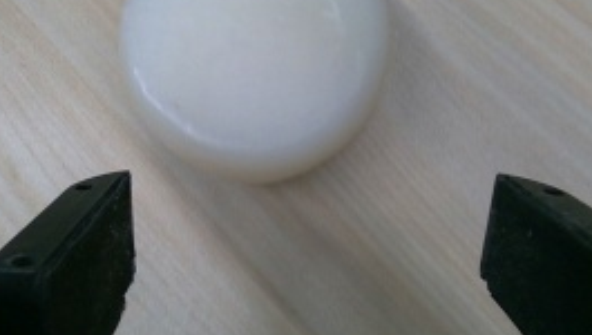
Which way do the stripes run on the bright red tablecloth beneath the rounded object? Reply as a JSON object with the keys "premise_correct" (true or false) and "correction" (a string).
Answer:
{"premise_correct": false, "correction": "The surface is not a bright red tablecloth; it is pale beige with a wood-grain look."}
What's the depth to the point @ [255, 41]? Round it. Say it as you would aloud.
Answer:
Eleven centimetres.
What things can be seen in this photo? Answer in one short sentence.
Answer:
A smooth, rounded white object on a pale wood-grain surface, with two black gripper fingers at the edges.
I'd like the distance from the camera to the spot at [211, 126]. Round it. Say it as you would aloud.
Answer:
Eleven centimetres.
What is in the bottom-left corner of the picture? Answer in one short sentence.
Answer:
It is one of the gripper's black fingers.
